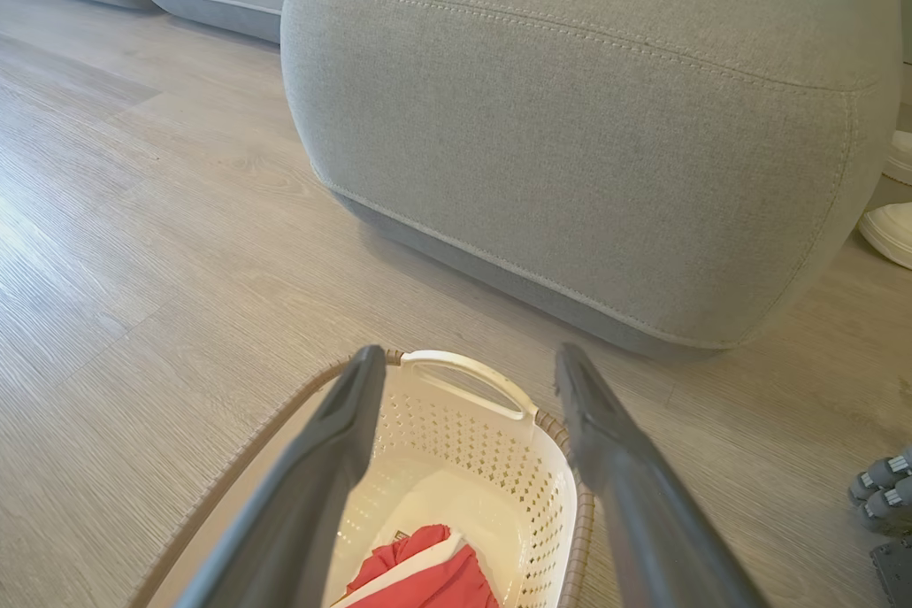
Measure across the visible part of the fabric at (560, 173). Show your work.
Actual span ≈ 53.6 cm
Edges: (318, 173), (878, 173)
Apparent span = 878 − 318 = 560 px
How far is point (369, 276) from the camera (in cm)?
60.3
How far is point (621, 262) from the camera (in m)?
0.370
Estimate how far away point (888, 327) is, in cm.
56.8
